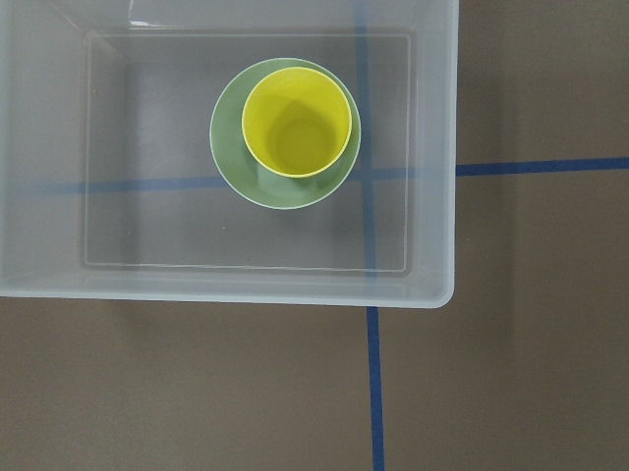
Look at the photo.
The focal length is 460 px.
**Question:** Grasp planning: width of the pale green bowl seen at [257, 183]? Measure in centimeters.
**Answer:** It's about 11.8 cm across.

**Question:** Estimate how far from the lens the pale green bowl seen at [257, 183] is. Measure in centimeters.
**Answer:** Around 37.2 cm.

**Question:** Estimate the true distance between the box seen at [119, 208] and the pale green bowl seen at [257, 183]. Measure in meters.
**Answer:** About 0.133 m apart.

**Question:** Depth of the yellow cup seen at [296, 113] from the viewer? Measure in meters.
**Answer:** 0.383 m, roughly.

